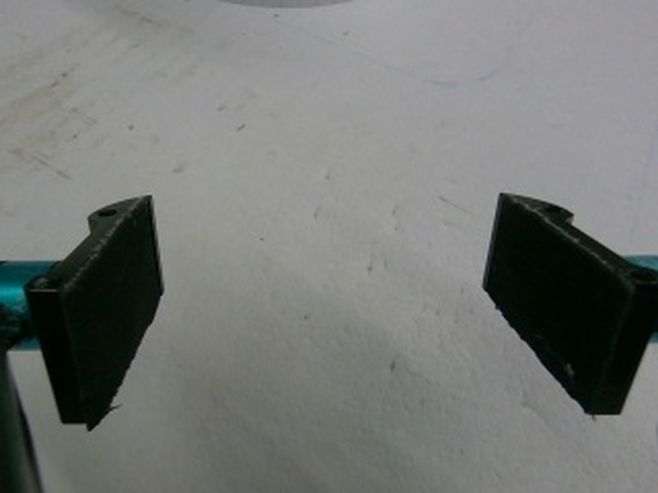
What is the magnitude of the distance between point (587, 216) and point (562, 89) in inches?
3.06

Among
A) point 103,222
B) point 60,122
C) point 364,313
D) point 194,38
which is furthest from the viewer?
point 194,38

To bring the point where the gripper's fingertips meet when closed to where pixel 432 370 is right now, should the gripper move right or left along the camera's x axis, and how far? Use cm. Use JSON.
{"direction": "right", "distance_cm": 3.1}

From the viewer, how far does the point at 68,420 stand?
0.229 feet

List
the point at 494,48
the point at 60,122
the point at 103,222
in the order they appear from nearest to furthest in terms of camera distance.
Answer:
the point at 103,222 < the point at 60,122 < the point at 494,48

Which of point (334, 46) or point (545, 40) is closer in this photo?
point (334, 46)

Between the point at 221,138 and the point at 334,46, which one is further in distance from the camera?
the point at 334,46

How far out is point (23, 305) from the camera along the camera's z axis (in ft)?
0.238

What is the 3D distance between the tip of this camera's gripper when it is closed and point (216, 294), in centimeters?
4.1

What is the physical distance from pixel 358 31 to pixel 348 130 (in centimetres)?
7.6

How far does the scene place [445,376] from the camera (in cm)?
13.1

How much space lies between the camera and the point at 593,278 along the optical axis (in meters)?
0.078

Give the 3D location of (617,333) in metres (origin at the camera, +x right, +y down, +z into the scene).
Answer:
(0.045, 0.014, 0.074)

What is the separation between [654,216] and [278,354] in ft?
0.487

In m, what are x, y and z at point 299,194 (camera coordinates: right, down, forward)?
(-0.011, -0.019, 0.163)

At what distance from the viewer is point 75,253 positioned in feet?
0.249

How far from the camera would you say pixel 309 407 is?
4.76 inches

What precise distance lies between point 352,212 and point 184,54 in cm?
11.7

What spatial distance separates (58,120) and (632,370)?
19.7 cm

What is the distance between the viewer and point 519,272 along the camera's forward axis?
0.097m

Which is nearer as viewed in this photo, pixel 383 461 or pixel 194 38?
pixel 383 461

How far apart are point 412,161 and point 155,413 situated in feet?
0.419

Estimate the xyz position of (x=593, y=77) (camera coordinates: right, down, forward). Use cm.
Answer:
(12.6, -8.2, 22.6)

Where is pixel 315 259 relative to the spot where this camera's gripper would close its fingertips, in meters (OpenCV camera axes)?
(-0.003, -0.002, 0.035)

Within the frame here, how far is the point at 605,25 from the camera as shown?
25.6 cm

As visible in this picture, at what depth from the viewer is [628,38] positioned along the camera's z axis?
0.822ft

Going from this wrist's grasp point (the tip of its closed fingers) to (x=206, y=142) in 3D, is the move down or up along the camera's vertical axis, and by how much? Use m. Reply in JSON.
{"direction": "up", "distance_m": 0.047}
